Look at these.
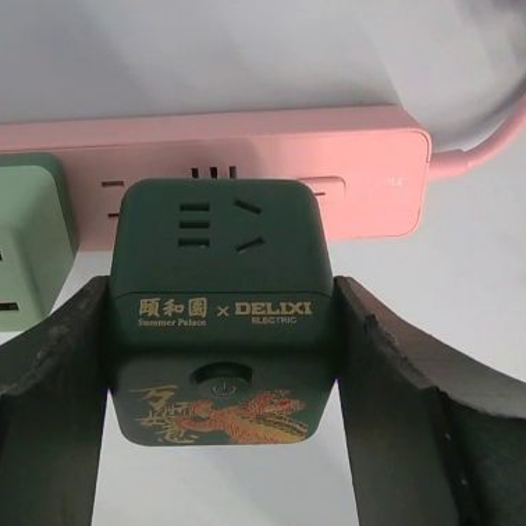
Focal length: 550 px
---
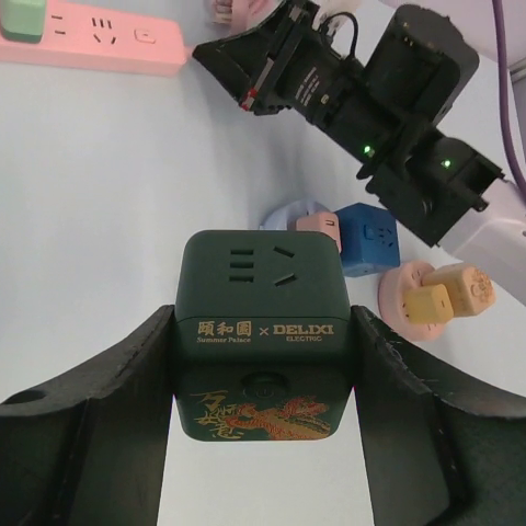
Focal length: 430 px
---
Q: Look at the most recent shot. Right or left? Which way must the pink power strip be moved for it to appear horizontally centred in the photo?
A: Right.
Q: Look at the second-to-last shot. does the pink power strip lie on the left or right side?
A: Right.
